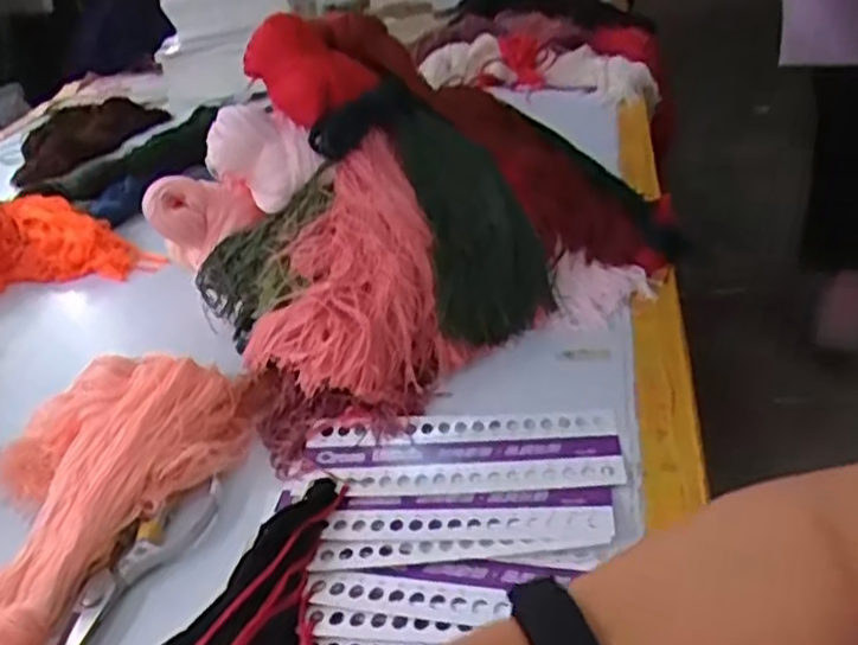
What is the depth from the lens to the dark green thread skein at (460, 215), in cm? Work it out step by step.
Edges: (362, 93), (528, 328)
True size across the line of sight ≈ 27.0 cm
Apparent size = sqrt((528 - 362)^2 + (328 - 93)^2) = 288 px
Focal length ≈ 810 px
Distance = focal length * true size / apparent size = 810 * 27.0 / 288 = 75.9 cm
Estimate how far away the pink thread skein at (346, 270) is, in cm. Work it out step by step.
Edges: (375, 131), (260, 369)
True size across the line of sight ≈ 22.8 cm
Apparent size = sqrt((375 - 260)^2 + (369 - 131)^2) = 264 px
Distance = focal length * true size / apparent size = 810 * 22.8 / 264 = 70.0 cm
